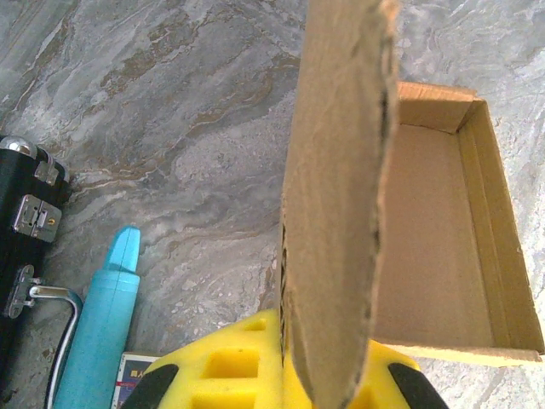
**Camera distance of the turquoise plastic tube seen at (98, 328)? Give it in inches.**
about 8.7 inches

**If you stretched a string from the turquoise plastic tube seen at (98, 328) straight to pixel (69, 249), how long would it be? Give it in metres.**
about 0.082 metres

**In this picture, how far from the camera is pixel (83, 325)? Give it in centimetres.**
about 22.1 centimetres

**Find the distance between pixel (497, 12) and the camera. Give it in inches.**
about 13.8 inches

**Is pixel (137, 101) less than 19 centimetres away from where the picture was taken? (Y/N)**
N

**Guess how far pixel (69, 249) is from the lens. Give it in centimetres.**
about 26.7 centimetres

